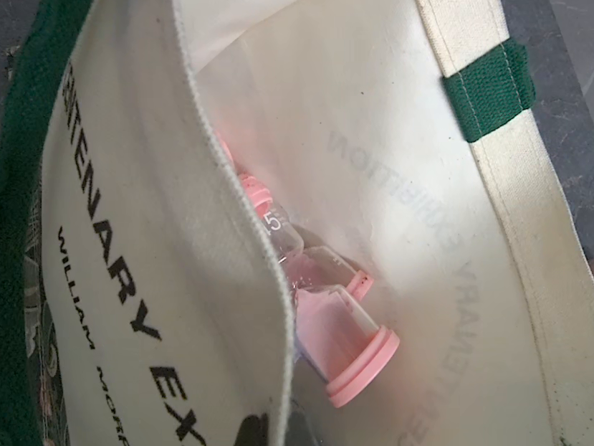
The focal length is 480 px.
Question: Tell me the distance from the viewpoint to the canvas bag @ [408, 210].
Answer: 260 millimetres

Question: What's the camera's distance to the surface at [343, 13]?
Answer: 211 millimetres

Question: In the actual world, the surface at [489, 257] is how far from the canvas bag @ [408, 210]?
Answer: 44 millimetres

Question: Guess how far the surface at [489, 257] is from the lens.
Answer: 246 millimetres

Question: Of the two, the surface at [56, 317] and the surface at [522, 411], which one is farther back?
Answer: The surface at [522, 411]

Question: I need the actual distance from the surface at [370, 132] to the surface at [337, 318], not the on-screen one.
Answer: 95 millimetres

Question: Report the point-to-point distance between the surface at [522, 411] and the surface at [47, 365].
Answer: 199 millimetres

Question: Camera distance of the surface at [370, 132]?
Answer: 243 millimetres

